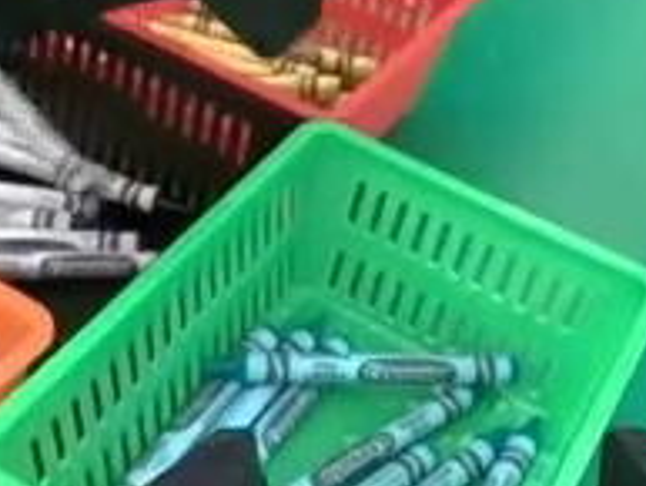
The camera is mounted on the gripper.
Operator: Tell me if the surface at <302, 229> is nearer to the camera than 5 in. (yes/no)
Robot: No.
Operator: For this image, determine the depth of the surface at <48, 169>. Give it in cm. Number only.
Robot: 36.6
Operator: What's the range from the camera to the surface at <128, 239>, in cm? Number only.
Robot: 34.8
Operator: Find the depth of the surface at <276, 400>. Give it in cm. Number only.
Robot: 30.7
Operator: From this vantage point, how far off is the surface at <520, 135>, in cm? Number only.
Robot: 43.5
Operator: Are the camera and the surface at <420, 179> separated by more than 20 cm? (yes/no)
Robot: Yes.
